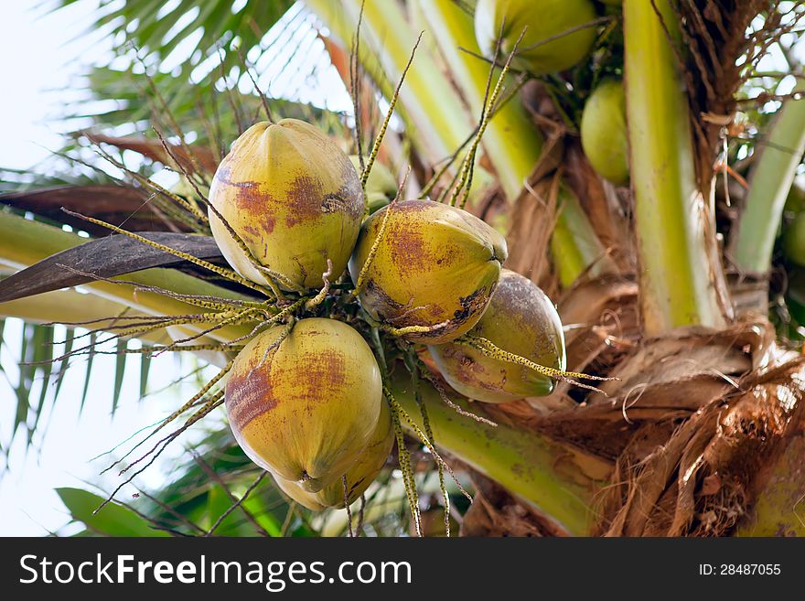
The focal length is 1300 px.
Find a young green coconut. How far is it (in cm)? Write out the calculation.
Position in the image: (305, 400)
Opposite edges: (293, 480), (318, 319)
Size in the image = √((318 − 293)² + (480 − 319)²) = 163 px
True size ≈ 21.0 cm
Depth = focal length × true size / size in the image = 1300 × 21.0 / 163 = 167.5 cm
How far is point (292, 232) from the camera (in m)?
1.701
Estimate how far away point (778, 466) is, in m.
2.041
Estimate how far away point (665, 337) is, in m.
2.243
